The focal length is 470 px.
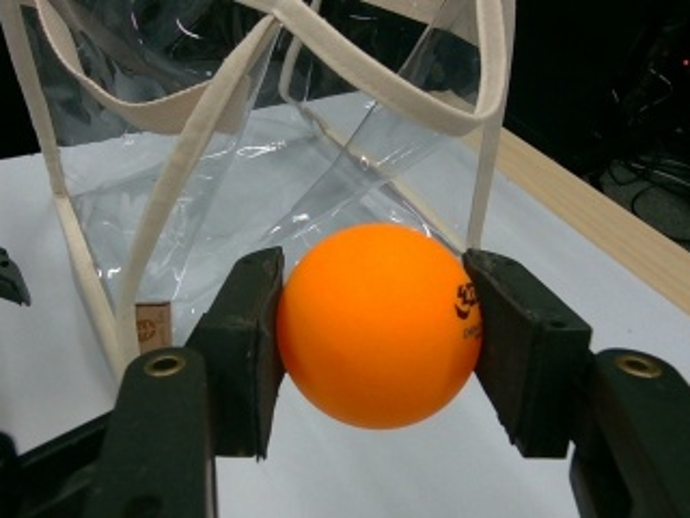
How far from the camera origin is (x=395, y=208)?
1.273 feet

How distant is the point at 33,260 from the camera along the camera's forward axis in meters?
0.315

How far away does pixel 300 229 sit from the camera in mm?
353

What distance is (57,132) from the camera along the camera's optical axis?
31.6 cm

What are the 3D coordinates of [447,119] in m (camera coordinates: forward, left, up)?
(0.159, -0.035, 0.047)

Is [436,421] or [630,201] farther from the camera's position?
[630,201]

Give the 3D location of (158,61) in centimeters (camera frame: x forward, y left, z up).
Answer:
(33.1, 13.3, 14.1)

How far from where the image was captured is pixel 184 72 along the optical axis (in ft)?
1.144

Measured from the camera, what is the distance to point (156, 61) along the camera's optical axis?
13.00 inches

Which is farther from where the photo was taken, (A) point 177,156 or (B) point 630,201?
(B) point 630,201

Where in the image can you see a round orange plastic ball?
[376,324]

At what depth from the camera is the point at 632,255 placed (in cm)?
40.0

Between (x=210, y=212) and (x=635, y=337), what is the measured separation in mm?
314

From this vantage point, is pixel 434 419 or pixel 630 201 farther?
pixel 630 201

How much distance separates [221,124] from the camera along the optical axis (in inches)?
7.45

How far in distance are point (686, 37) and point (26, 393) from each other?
6.467ft

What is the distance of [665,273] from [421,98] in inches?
13.51

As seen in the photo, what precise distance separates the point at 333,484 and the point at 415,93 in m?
0.184
